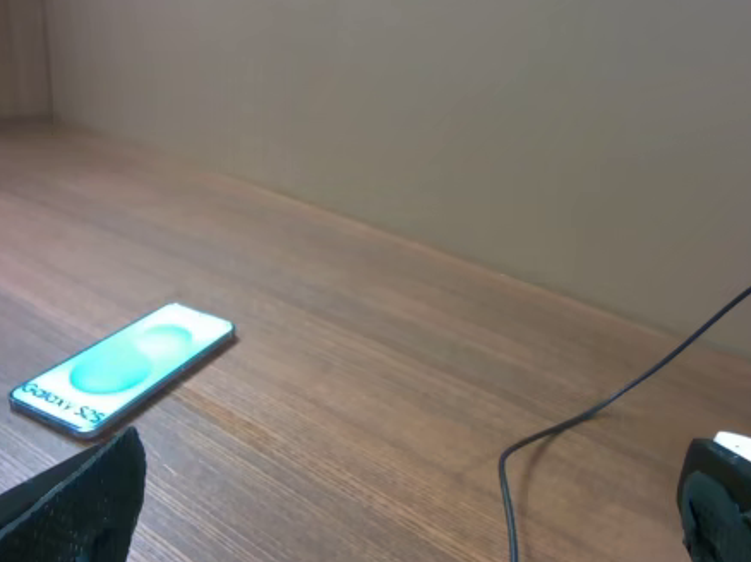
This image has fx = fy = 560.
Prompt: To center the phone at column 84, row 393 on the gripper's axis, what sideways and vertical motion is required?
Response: left: 211 millimetres and down: 152 millimetres

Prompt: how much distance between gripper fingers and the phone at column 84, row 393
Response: 335 millimetres

